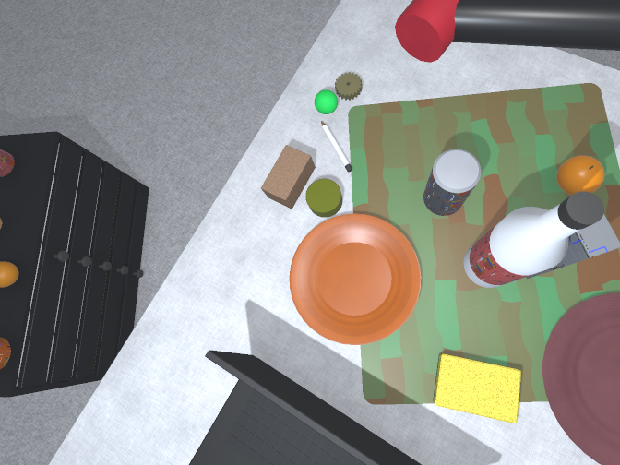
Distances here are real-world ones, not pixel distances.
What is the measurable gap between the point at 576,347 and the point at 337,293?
36.4 centimetres

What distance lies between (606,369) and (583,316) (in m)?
0.079

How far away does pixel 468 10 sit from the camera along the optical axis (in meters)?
0.459

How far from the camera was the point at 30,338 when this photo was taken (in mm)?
940

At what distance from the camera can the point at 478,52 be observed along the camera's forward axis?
69.9 centimetres

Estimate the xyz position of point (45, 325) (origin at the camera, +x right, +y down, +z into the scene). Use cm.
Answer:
(-64.7, 22.7, 98.2)

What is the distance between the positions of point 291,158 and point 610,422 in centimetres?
61.7

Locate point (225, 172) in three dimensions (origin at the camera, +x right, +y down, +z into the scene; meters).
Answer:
(-0.305, -0.221, 1.420)

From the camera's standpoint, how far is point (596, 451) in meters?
0.510

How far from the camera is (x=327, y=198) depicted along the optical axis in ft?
2.121

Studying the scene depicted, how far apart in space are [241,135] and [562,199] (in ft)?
3.653

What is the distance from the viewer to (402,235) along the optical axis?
2.037 ft

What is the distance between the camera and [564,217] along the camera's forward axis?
327 millimetres

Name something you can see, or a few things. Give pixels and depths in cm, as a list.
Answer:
- pen (337, 147): 68.8 cm
- bottle (530, 240): 39.2 cm
- can (451, 182): 52.4 cm
- sponge (477, 387): 54.2 cm

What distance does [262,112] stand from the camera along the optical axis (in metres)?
1.455
